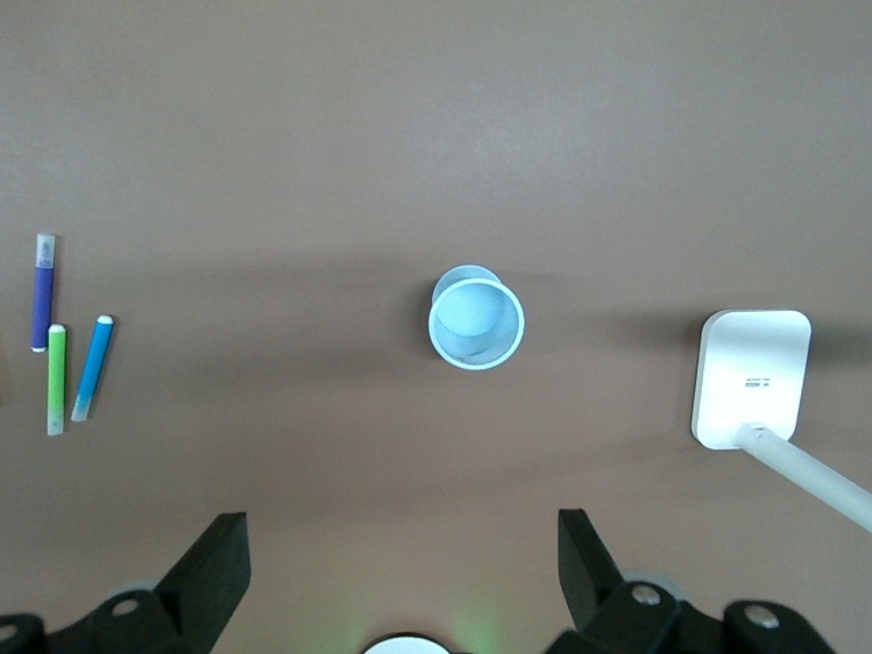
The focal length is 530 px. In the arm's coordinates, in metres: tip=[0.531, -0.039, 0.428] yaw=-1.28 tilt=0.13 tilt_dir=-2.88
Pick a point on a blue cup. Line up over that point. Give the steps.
Blue cup: pixel (476, 318)
Where the gripper would land: (426, 289)
Offset right in the picture ≈ 0.054 m
Offset up in the picture ≈ -0.031 m
Picture right, in the arm's axes = (cos(yaw), sin(yaw)) = (cos(-1.28), sin(-1.28)) = (0.287, -0.958)
Picture up, in the arm's axes = (-sin(yaw), cos(yaw)) = (0.958, 0.287)
Move = offset right · picture right + offset up · picture up = 0.054 · (0.287, -0.958) + (-0.031) · (0.958, 0.287) = (-0.014, -0.061) m
Goal = tip + move = (0.531, -0.039) + (-0.014, -0.061) = (0.517, -0.100) m
Length of the move = √((-0.014)² + (-0.061)²) = 0.063 m
Lined up before the move (within 0.02 m)? 0.063 ≥ 0.02, so no
